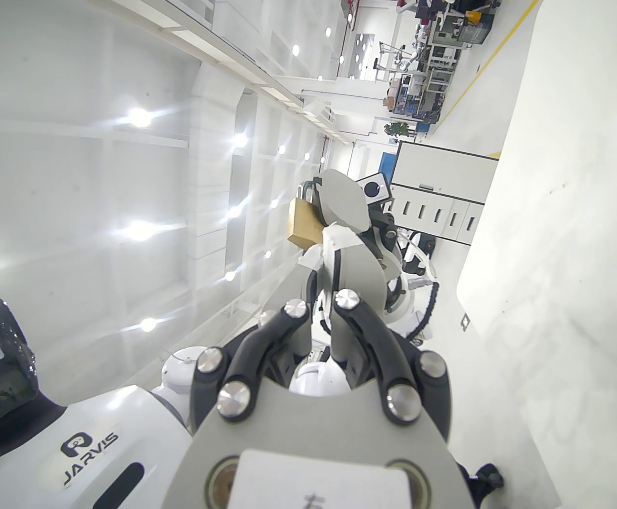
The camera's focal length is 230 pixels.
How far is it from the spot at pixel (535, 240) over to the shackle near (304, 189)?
about 0.335 m
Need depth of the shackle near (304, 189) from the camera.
about 0.236 m
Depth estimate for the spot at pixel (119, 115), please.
about 2.528 m
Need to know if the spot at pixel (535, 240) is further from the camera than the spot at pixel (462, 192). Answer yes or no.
no
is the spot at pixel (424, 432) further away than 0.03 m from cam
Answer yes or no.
yes
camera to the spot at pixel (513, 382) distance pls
about 0.279 m
